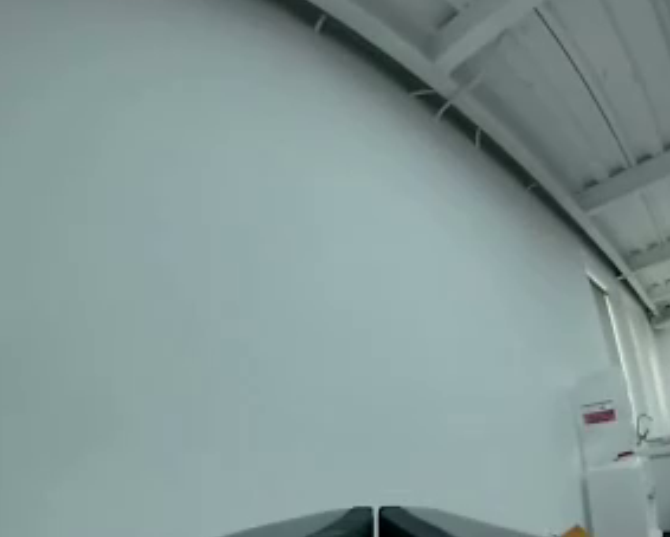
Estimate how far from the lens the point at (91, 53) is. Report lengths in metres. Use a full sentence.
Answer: The camera depth at the point at (91, 53) is 0.79 metres.
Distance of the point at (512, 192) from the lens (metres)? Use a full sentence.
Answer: The distance from the camera to the point at (512, 192) is 2.13 metres.
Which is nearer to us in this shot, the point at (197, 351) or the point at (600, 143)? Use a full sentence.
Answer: Between the point at (600, 143) and the point at (197, 351), the nearer to the camera turns out to be the point at (197, 351).
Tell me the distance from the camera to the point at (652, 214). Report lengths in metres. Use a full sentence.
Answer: The distance from the camera to the point at (652, 214) is 2.80 metres.
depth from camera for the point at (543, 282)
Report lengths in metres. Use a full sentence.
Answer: The range from the camera to the point at (543, 282) is 1.86 metres.
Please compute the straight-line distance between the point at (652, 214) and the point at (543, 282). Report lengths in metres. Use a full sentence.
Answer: Going straight from the point at (652, 214) to the point at (543, 282) covers 2.25 metres.
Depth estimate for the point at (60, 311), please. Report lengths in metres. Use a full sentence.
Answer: The distance between the lens and the point at (60, 311) is 0.54 metres.
